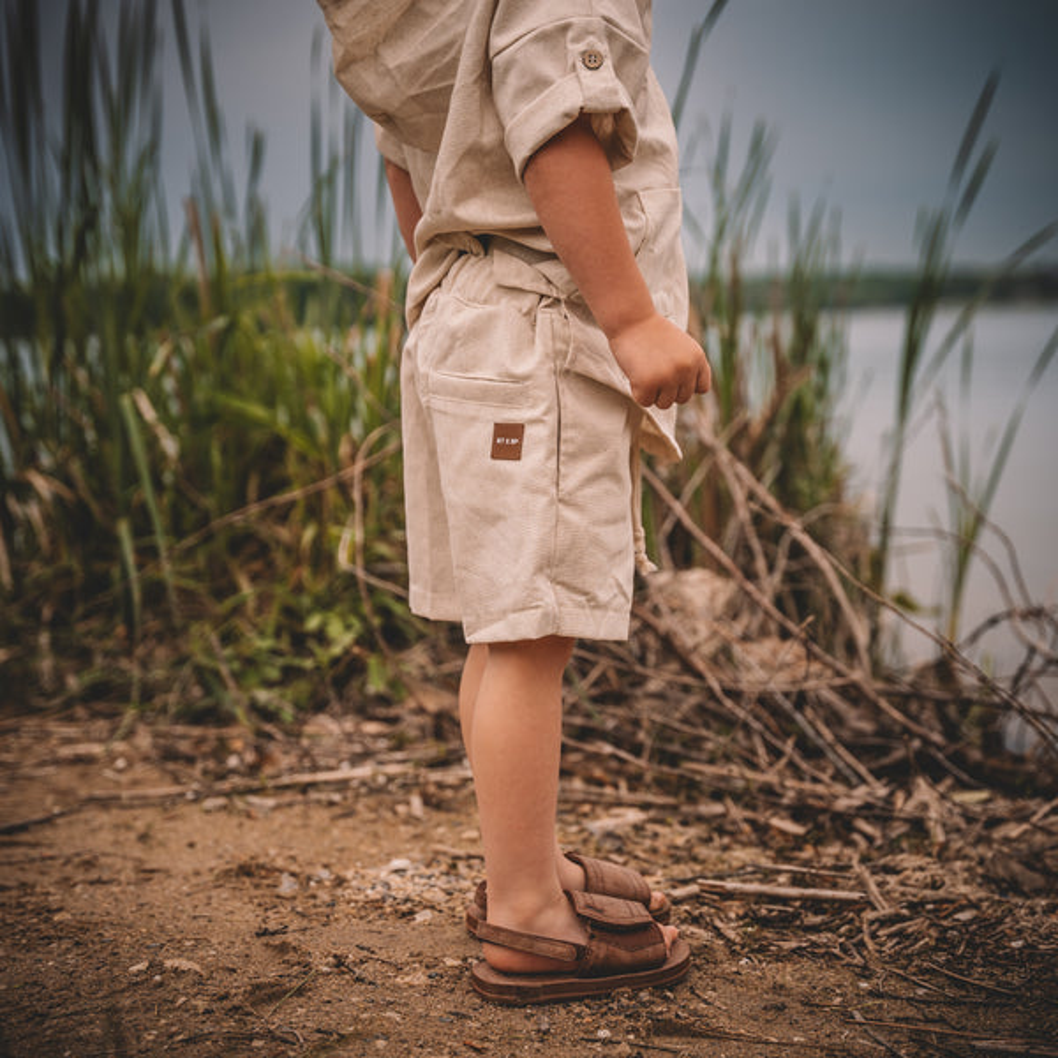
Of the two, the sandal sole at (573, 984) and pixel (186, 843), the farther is pixel (186, 843).
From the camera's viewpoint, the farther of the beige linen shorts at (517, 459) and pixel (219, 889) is pixel (219, 889).
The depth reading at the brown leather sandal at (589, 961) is one hundred eighteen centimetres.
